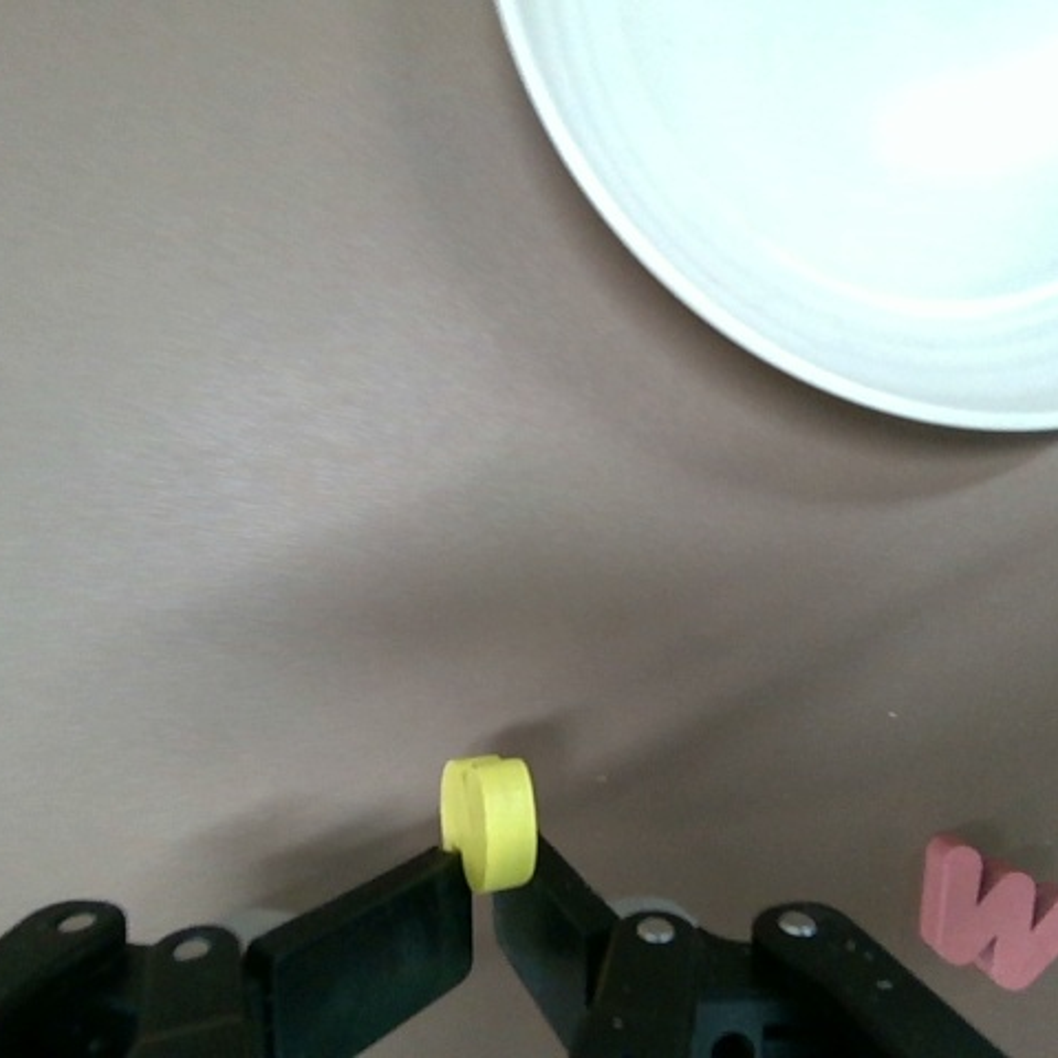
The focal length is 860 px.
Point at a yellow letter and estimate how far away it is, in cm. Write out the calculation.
Location: (492, 823)
Opposite edges: (483, 757), (494, 891)
Apparent size = √((494 - 483)² + (891 - 757)²) = 134 px
Real size ≈ 2.3 cm
Distance = focal length · real size / apparent size = 860 · 2.3 / 134 = 14.8 cm
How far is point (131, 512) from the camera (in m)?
0.169
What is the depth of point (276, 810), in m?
0.172
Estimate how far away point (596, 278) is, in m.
0.180
